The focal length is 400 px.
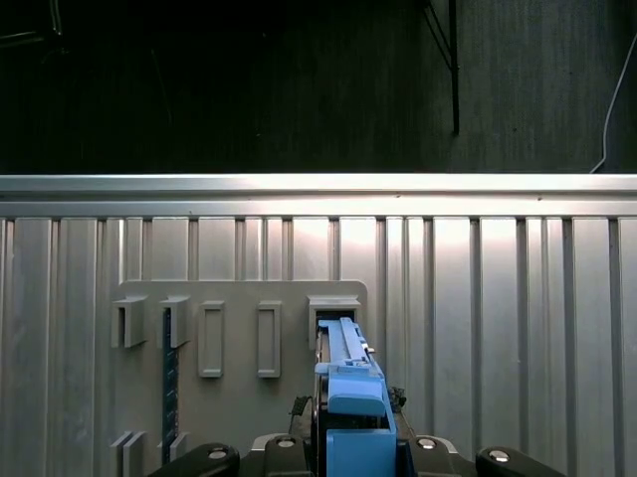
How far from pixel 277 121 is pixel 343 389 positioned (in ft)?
3.542

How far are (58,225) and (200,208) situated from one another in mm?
123

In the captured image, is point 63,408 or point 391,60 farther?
point 391,60

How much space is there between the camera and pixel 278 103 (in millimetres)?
1125

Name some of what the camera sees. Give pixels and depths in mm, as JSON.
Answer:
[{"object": "thin dark board", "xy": [168, 372], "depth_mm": 302}]

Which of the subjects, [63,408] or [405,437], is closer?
[405,437]

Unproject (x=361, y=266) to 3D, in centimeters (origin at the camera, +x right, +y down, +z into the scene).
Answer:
(3.6, 2.0, 33.0)

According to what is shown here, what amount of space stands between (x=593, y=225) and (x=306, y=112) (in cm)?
90.8

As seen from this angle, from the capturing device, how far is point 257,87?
3.704 feet

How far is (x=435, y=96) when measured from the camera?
111.4 centimetres

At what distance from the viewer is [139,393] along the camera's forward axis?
1.050ft

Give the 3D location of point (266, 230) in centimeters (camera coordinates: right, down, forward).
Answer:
(-4.4, -1.1, 33.0)

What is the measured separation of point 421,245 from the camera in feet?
1.084

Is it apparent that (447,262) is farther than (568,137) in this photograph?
No

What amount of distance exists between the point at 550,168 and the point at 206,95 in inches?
39.58

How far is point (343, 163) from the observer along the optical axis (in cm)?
111.3

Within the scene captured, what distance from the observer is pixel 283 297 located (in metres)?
0.320

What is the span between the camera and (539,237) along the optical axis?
330mm
